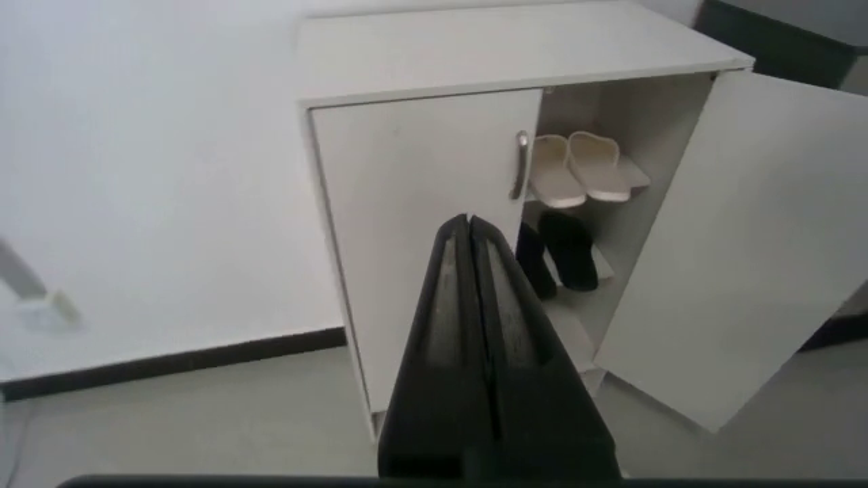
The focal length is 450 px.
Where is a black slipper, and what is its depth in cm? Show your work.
Location: (567, 239)
Opposite edges: (553, 258), (591, 240)
Span in pixels = √((591 - 553)² + (258 - 240)²) = 42 px
True span ≈ 8.1 cm
Depth = focal length × true span / span in pixels = 450 × 8.1 / 42 = 86.8 cm
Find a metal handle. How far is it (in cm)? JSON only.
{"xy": [522, 137], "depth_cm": 47.4}
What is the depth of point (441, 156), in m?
0.471
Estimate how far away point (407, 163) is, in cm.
46.4
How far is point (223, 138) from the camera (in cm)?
68.2
